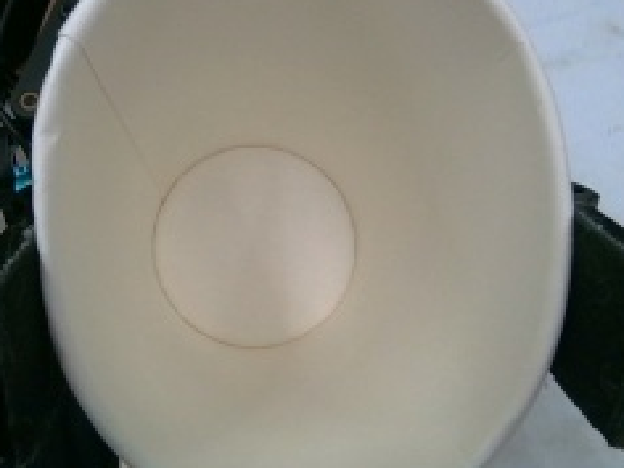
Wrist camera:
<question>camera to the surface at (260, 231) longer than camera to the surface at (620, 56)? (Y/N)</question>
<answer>N</answer>
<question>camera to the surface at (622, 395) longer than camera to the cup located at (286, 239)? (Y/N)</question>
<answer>N</answer>
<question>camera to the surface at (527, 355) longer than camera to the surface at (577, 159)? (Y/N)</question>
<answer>N</answer>
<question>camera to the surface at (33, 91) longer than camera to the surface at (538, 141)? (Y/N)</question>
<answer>Y</answer>
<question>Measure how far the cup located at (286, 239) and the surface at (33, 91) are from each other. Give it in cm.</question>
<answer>7.3</answer>
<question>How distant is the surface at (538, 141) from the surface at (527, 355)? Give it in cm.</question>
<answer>3.2</answer>
